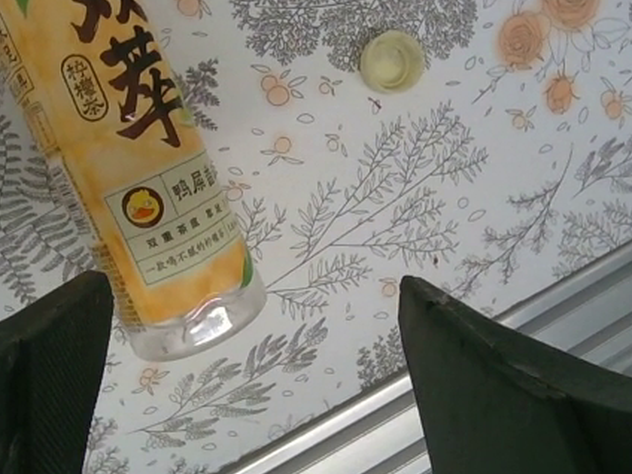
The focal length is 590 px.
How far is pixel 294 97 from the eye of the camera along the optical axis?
0.287 m

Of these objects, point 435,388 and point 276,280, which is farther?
point 276,280

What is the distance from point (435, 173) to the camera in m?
0.320

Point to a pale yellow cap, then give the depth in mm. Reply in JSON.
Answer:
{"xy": [392, 61], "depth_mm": 301}

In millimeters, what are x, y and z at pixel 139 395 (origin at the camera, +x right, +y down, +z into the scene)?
(-86, 78, 280)

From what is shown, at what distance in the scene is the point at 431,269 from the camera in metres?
0.326

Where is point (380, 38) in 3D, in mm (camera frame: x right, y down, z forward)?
(32, -98, 288)

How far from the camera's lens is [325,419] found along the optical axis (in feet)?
1.042

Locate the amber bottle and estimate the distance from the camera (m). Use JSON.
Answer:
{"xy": [111, 108], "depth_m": 0.200}

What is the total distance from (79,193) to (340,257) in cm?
14.3

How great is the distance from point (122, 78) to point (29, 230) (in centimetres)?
9.6

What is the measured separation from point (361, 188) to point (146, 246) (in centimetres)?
13.0

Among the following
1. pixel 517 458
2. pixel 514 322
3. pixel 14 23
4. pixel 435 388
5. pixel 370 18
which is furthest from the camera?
pixel 514 322

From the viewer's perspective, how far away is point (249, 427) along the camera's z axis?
0.303 meters

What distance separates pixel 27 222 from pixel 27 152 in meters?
0.032

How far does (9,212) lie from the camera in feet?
0.813

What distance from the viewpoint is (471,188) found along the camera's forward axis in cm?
32.8

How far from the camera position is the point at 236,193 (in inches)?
11.15

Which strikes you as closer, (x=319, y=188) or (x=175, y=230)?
(x=175, y=230)
